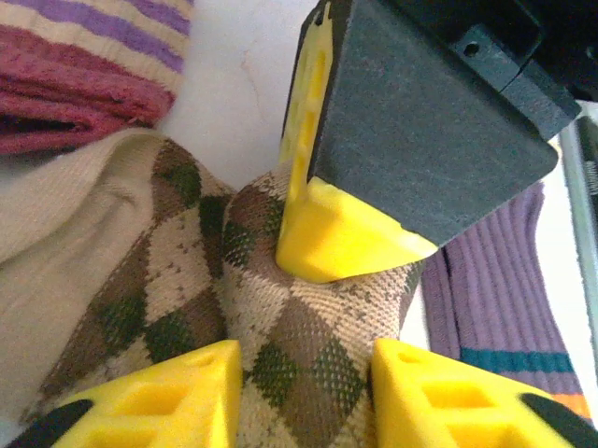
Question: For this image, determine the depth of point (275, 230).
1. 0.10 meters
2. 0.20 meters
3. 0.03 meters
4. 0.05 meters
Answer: 1

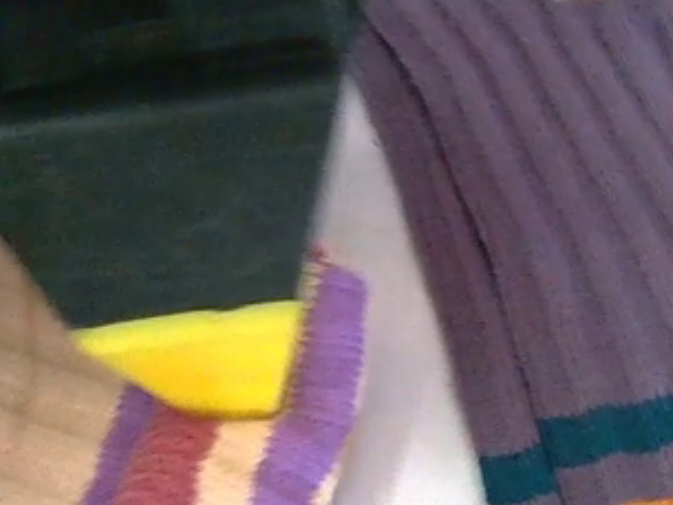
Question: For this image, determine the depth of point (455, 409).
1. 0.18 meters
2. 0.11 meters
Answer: 1

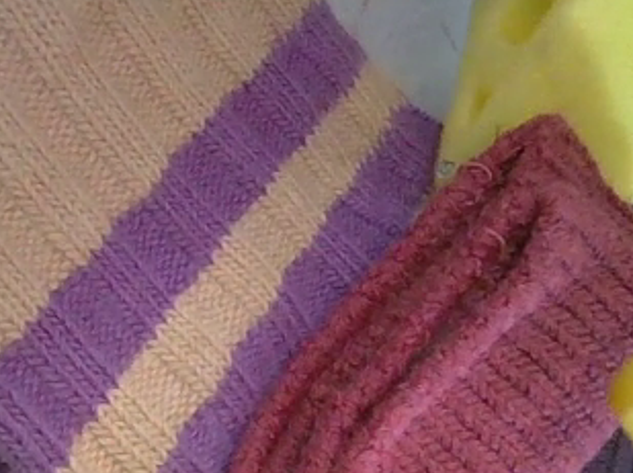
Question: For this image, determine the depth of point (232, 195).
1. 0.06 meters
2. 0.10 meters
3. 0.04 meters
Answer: 2

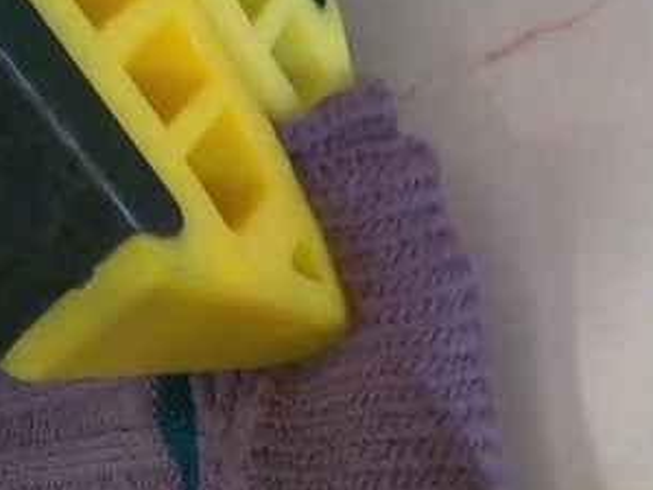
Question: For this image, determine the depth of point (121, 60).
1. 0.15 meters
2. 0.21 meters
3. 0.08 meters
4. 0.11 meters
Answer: 3

